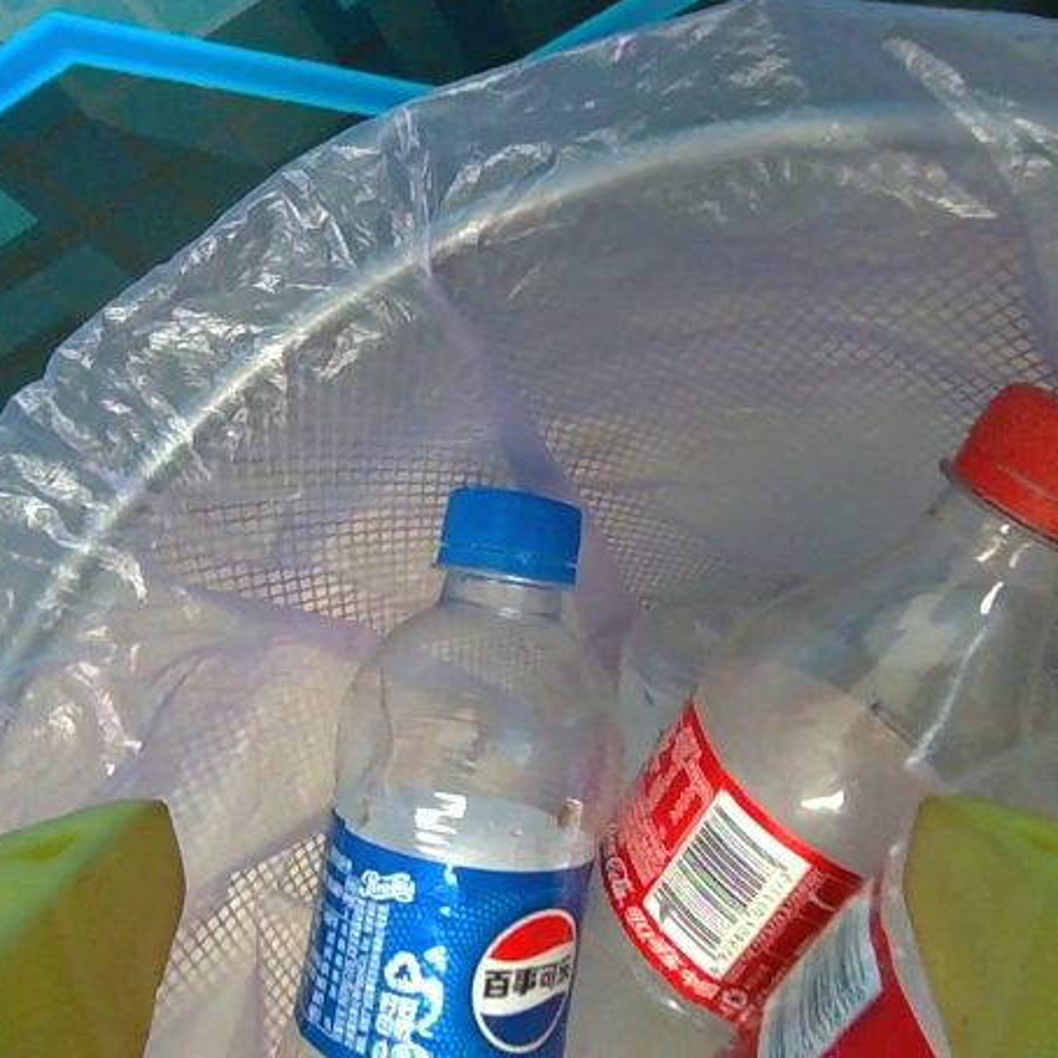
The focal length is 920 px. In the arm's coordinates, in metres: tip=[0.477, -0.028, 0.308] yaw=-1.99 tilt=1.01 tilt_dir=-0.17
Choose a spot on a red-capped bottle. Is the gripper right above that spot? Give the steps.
Red-capped bottle: pixel (826, 781)
Going straight down, the gripper lands at: (727, 914)
Offset right in the picture ≈ 0.023 m
Offset up in the picture ≈ 0.020 m
Picture right, in the arm's axes = (cos(yaw), sin(yaw)) = (cos(-1.99), sin(-1.99)) = (-0.407, -0.913)
Picture up, in the arm's axes = (-sin(yaw), cos(yaw)) = (0.913, -0.407)
Move = offset right × picture right + offset up × picture up = 0.023 × (-0.407, -0.913) + 0.020 × (0.913, -0.407) = (0.009, -0.029) m
New position = tip + move = (0.477, -0.028) + (0.009, -0.029) = (0.486, -0.057) m
Distance to move = √(0.009² + (-0.029)²) = 0.030 m
Lined up (within 0.02 m)? 0.030 ≥ 0.02, so no
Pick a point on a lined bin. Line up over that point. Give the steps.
Lined bin: pixel (248, 360)
Going straight down, the gripper lands at: (727, 914)
Offset right in the picture ≈ -0.057 m
Offset up in the picture ≈ 0.085 m
Picture right, in the arm's axes = (cos(yaw), sin(yaw)) = (cos(-1.99), sin(-1.99)) = (-0.407, -0.913)
Picture up, in the arm's axes = (-sin(yaw), cos(yaw)) = (0.913, -0.407)
Move = offset right × picture right + offset up × picture up = -0.057 × (-0.407, -0.913) + 0.085 × (0.913, -0.407) = (0.101, 0.017) m
New position = tip + move = (0.477, -0.028) + (0.101, 0.017) = (0.578, -0.011) m
Distance to move = √(0.101² + 0.017²) = 0.102 m
Already lined up (within 0.02 m)? 0.102 ≥ 0.02, so no
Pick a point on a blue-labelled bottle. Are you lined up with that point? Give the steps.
Blue-labelled bottle: pixel (469, 875)
Going straight down, the gripper lands at: (727, 914)
Offset right in the picture ≈ -0.043 m
Offset up in the picture ≈ 0.007 m
Picture right, in the arm's axes = (cos(yaw), sin(yaw)) = (cos(-1.99), sin(-1.99)) = (-0.407, -0.913)
Picture up, in the arm's axes = (-sin(yaw), cos(yaw)) = (0.913, -0.407)
Move = offset right × picture right + offset up × picture up = -0.043 × (-0.407, -0.913) + 0.007 × (0.913, -0.407) = (0.024, 0.036) m
New position = tip + move = (0.477, -0.028) + (0.024, 0.036) = (0.501, 0.008) m
Distance to move = √(0.024² + 0.036²) = 0.043 m
Lined up (within 0.02 m)? 0.043 ≥ 0.02, so no
